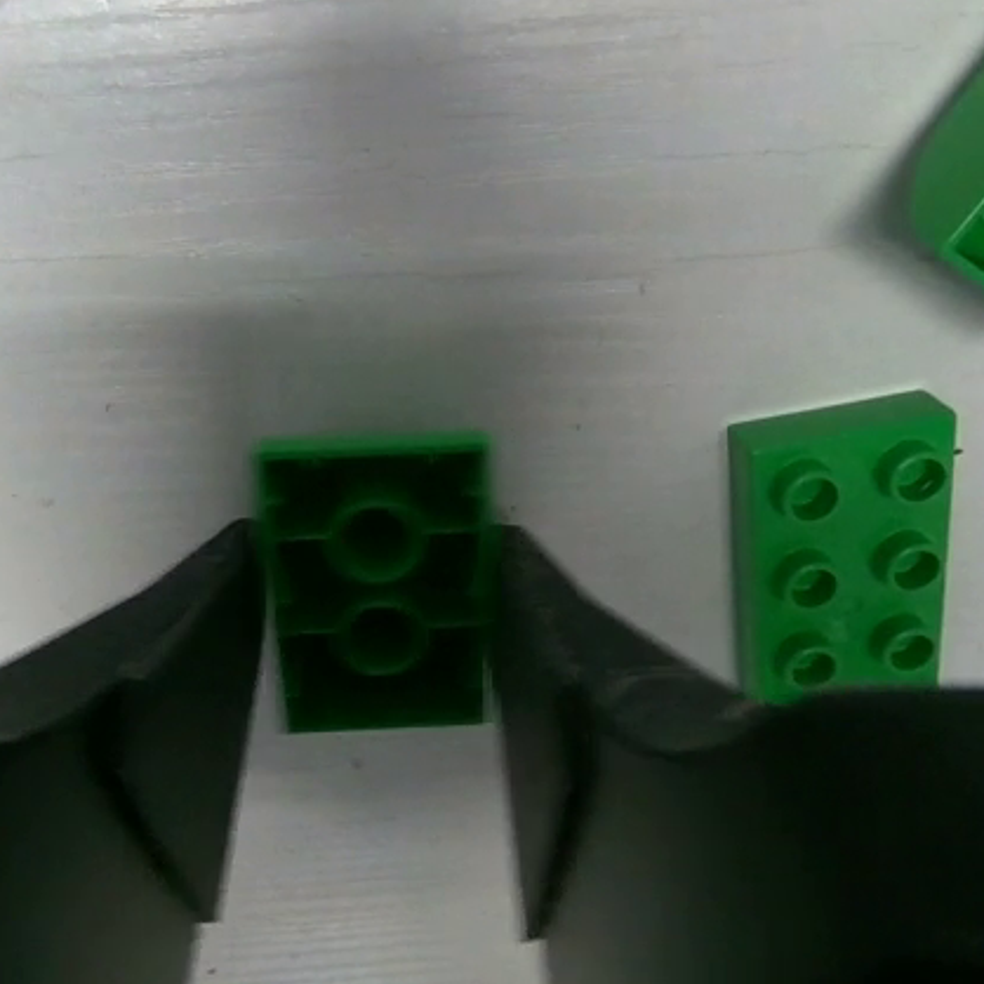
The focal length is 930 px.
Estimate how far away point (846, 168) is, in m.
0.13
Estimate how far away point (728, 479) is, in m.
0.15
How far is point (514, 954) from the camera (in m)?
0.20
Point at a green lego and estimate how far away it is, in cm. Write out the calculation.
Pixel: (836, 488)
Edge pixels: (732, 551), (946, 543)
Size in the image = √((946 - 732)² + (551 - 543)²) = 214 px
Actual size ≈ 3.2 cm
Depth = focal length · actual size / size in the image = 930 · 3.2 / 214 = 13.9 cm
